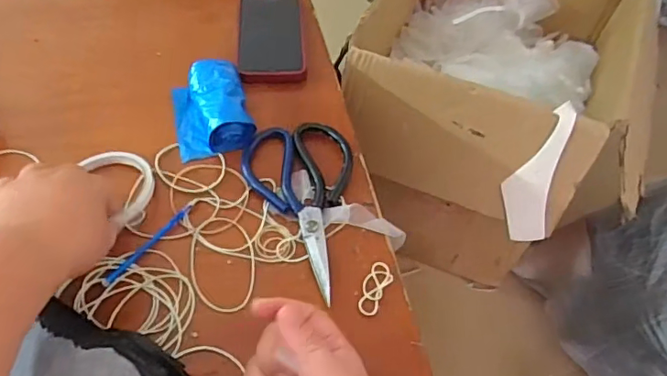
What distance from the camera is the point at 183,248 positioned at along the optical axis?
1.469 ft

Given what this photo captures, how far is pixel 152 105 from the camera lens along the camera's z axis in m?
0.566

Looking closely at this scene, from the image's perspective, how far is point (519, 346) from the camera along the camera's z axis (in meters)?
0.851

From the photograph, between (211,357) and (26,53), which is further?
(26,53)

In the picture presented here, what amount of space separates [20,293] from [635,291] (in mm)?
673

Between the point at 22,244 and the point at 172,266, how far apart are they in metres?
0.142

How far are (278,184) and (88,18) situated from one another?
34.2 centimetres

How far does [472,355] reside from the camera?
879mm

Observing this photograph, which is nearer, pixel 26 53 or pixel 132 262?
pixel 132 262

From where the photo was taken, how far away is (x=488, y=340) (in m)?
0.874

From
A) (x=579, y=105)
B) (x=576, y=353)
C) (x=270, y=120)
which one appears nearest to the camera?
(x=270, y=120)

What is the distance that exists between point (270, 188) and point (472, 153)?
275mm

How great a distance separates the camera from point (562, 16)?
35.34 inches

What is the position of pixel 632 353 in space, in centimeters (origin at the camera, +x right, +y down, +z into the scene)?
(36.5, 20.2, 62.9)

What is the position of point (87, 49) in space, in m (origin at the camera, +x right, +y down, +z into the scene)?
(-0.286, -0.161, 0.599)

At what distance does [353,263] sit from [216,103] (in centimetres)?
20.9

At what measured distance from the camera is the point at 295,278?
438 mm

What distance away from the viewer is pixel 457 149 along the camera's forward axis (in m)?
0.633

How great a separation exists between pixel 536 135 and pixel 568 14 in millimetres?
415

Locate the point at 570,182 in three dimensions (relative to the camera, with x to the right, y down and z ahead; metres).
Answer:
(0.284, -0.007, 0.618)

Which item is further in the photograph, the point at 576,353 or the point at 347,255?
the point at 576,353

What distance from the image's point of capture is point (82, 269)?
35.4 cm

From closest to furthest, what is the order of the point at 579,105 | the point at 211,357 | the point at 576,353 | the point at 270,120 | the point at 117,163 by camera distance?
1. the point at 211,357
2. the point at 117,163
3. the point at 270,120
4. the point at 576,353
5. the point at 579,105
